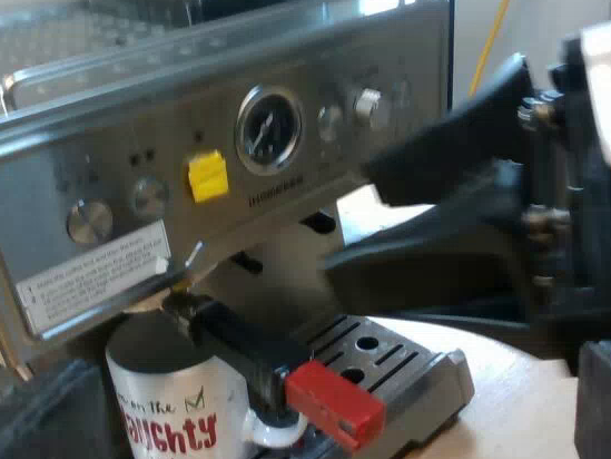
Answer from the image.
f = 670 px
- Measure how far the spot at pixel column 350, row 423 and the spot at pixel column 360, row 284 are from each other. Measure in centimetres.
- 9.5 centimetres
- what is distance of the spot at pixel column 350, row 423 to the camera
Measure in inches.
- 11.1 inches
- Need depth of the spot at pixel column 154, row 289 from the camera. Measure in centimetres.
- 32.7 centimetres
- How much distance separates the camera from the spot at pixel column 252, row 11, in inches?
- 15.4 inches
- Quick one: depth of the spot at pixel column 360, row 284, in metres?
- 0.213 metres
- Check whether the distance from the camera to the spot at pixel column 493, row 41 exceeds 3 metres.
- nope
